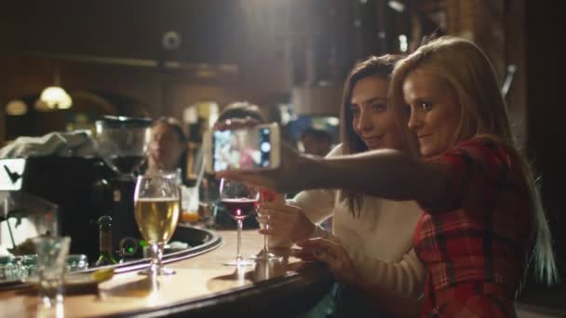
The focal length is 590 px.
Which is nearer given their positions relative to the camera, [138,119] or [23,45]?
[138,119]

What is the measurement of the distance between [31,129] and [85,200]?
880 centimetres

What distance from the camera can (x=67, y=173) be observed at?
2117mm

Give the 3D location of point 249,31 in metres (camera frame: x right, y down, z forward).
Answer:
(-0.70, -2.70, 12.51)

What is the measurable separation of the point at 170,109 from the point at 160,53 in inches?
43.2

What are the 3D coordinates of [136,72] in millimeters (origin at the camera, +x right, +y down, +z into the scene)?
(-2761, -1639, 11164)

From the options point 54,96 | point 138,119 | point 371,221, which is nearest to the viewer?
point 371,221

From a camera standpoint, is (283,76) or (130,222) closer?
(130,222)

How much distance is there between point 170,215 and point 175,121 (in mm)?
3429

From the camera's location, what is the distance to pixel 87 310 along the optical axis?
1.06m

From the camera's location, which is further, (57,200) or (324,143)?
(324,143)

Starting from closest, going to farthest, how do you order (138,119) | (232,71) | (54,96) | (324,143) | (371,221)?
(371,221) < (138,119) < (324,143) < (54,96) < (232,71)

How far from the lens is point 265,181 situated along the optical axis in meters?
0.94

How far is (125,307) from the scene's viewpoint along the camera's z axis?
1068mm

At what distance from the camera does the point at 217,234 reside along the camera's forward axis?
7.61 feet

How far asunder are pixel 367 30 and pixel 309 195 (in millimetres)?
4758

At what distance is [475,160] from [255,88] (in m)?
11.9

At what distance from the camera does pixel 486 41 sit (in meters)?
6.46

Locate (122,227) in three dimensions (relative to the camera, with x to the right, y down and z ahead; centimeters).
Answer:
(-59, 25, 216)

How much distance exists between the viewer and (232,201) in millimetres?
1611

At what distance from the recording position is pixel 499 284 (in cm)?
121

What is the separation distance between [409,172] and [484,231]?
11.5 inches

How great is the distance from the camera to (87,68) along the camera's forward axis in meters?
10.5
